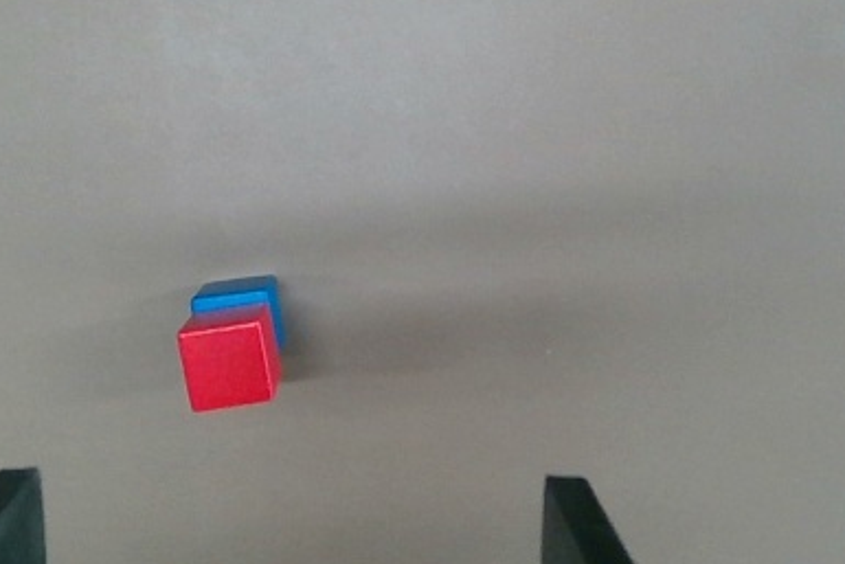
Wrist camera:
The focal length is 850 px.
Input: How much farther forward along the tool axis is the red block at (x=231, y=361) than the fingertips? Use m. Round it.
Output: 0.32 metres or so.
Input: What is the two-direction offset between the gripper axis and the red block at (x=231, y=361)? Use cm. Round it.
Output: You'd move 6 centimetres to the left and 8 centimetres down.
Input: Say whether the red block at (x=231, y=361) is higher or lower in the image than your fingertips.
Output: The red block at (x=231, y=361) is higher in the image.
